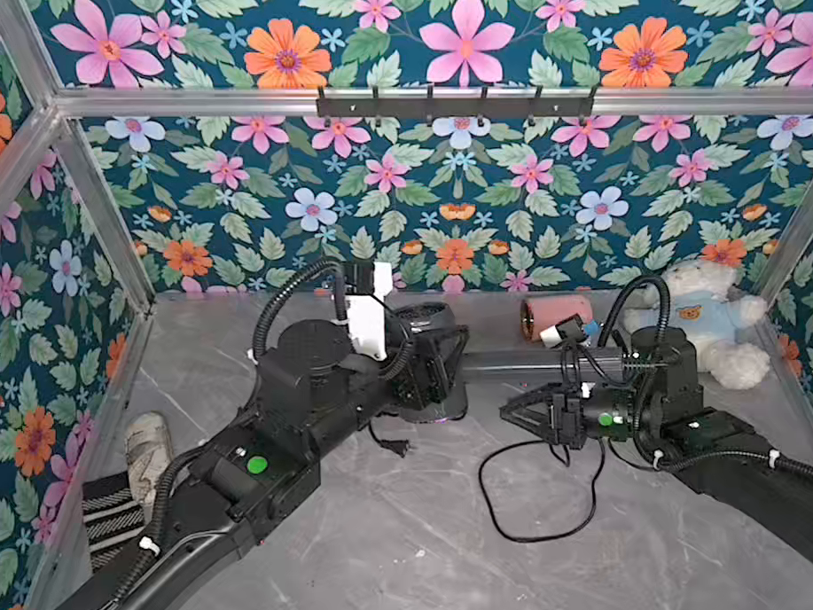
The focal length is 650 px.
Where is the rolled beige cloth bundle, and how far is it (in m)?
(147, 439), 0.991 m
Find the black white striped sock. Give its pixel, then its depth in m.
(100, 506), 0.950 m
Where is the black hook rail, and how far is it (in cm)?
(431, 106), 93.4 cm
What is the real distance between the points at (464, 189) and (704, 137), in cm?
38.4
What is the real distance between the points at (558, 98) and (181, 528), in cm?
78.2
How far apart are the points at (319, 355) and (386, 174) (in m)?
0.642
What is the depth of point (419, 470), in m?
1.002
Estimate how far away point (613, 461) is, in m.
1.012
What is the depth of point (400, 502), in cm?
96.1
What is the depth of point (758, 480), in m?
0.568
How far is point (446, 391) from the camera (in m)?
0.610
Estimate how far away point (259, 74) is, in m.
0.932
